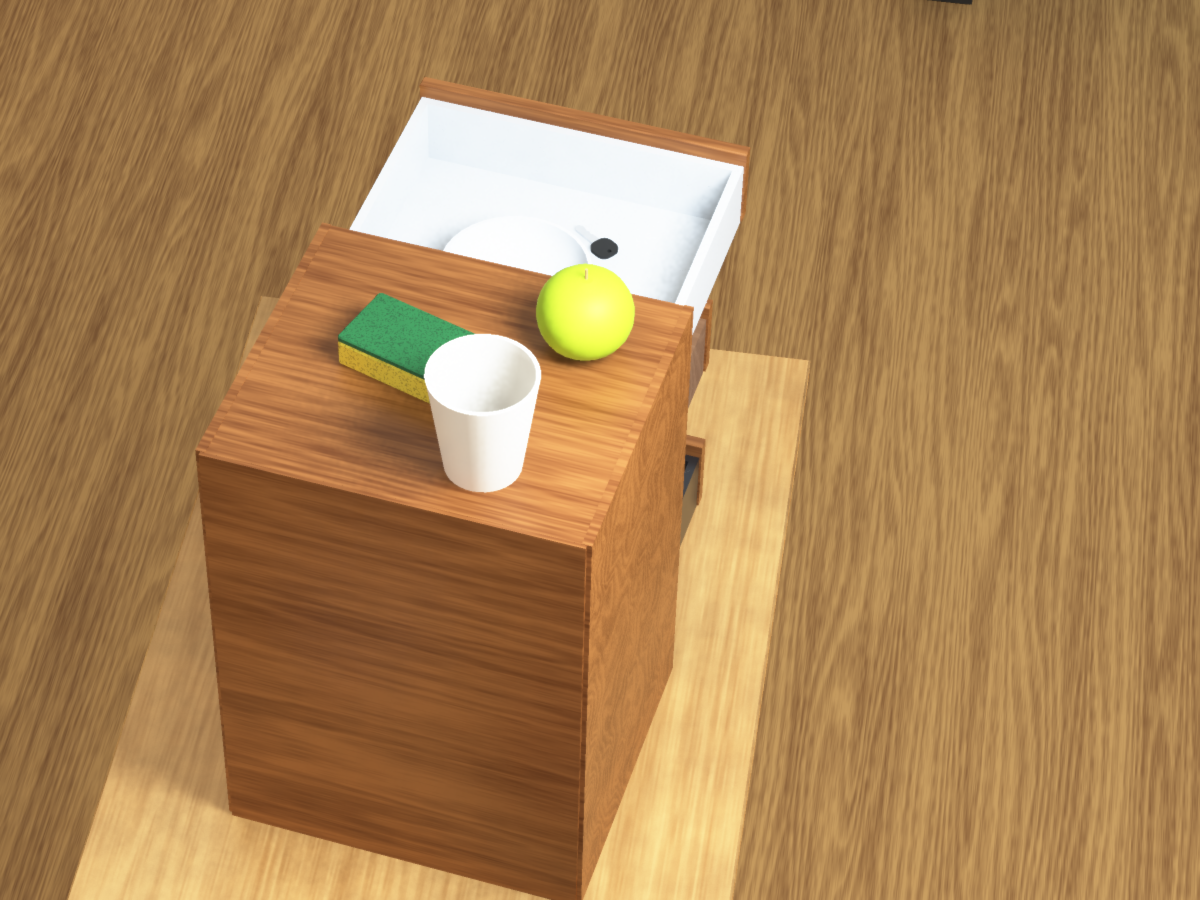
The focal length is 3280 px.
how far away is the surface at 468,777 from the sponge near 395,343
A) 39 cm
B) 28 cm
A)
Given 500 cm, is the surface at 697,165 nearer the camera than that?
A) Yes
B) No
A)
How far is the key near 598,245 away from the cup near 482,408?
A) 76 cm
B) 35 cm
B)
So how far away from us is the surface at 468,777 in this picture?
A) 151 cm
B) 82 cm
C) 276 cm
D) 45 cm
C)
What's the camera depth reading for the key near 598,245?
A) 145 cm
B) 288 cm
B)
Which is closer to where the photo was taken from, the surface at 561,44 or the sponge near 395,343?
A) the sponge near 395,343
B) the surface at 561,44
A)
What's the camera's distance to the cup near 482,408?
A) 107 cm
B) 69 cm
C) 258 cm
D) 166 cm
C)
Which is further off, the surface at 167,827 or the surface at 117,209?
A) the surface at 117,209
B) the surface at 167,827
A)
